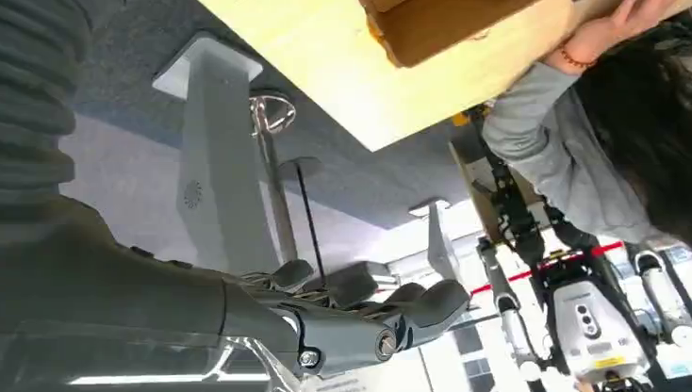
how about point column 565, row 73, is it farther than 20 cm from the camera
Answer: Yep
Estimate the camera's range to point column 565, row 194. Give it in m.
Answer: 0.756 m
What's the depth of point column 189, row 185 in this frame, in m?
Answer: 1.278 m
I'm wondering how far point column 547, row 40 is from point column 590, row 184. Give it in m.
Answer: 0.287 m
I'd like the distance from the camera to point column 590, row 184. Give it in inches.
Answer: 28.5 in
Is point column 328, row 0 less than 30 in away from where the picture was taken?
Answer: Yep
